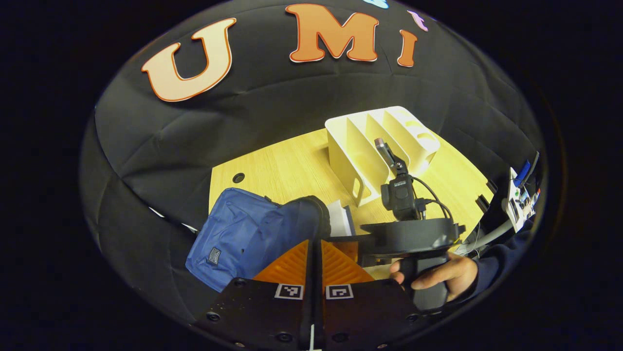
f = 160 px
Query: is the camera less than 30 cm away from the bookshelf at x=363, y=151
Return a boolean.
Result: false
Query: How far do you reckon the surface at x=276, y=178 is from the bookshelf at x=363, y=151? Tell me briefly.
Result: 31.0 cm or so.
Query: Compute the norm of the vector from the surface at x=277, y=121 to the surface at x=398, y=146. Tell me briefly.
Result: Roughly 42.2 cm.
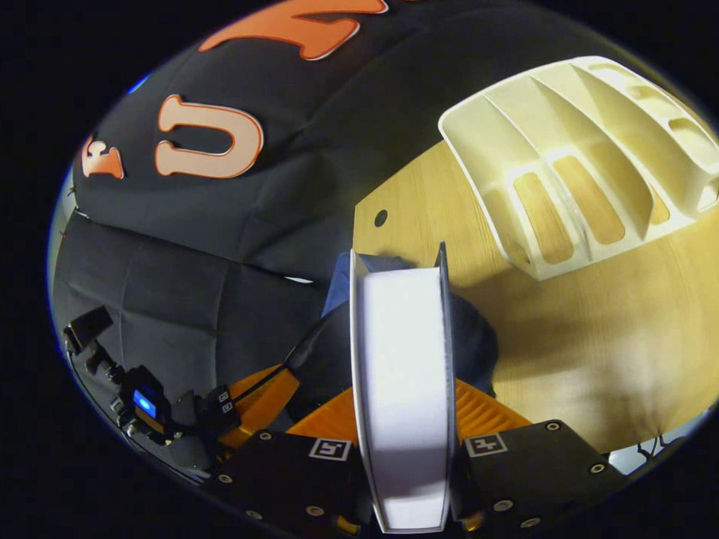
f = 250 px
Query: is the camera less than 5 cm away from the book at x=404, y=359
Return a boolean.
Result: false
Query: How far do you reckon the book at x=404, y=359 is from the surface at x=420, y=331? Tell me briefly.
Result: 1.4 cm or so.
Query: Compute the norm of the vector from the surface at x=526, y=439 to the surface at x=392, y=343. Tell me briefly.
Result: Roughly 6.7 cm.
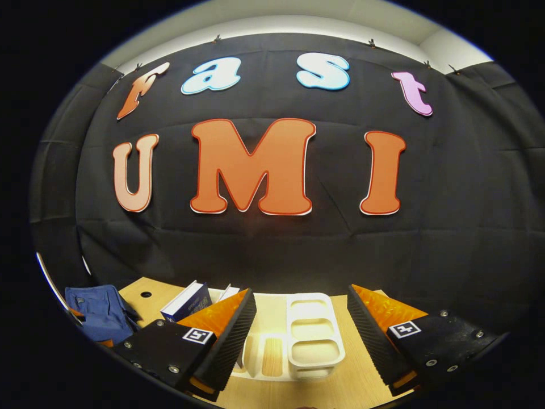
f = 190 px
Query: is the camera less than 27 cm away from the surface at x=154, y=129
Return a boolean.
Result: false
Query: How far do you reckon the surface at x=154, y=278 is from the surface at x=259, y=304? Tell me briefly.
Result: 54.6 cm or so.
Query: Compute the norm of the vector from the surface at x=411, y=241 to the surface at x=330, y=151. Tell me briefly.
Result: Roughly 45.6 cm.
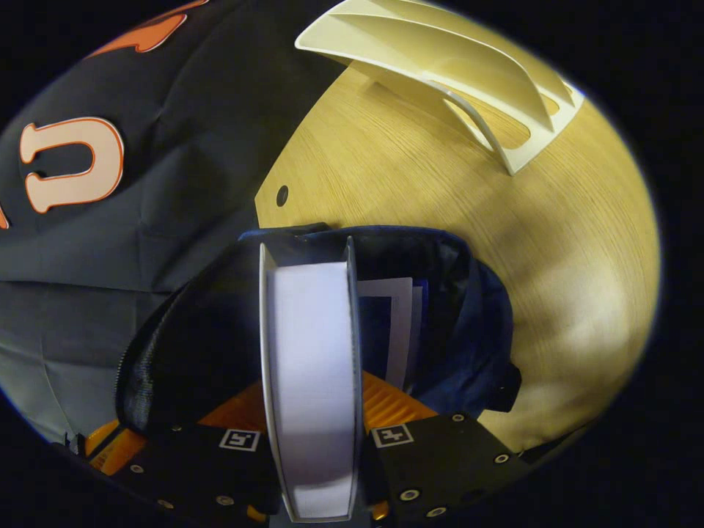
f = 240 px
Query: is the camera less than 50 cm away from the worktop at x=495, y=213
Return a boolean.
Result: true
Query: How far do you reckon the surface at x=122, y=249 is from the worktop at x=495, y=213? Tell me briefly.
Result: 74.4 cm or so.
Query: Compute the norm of the vector from the surface at x=150, y=216 to the surface at x=320, y=409. Tell me briefly.
Result: Roughly 63.5 cm.
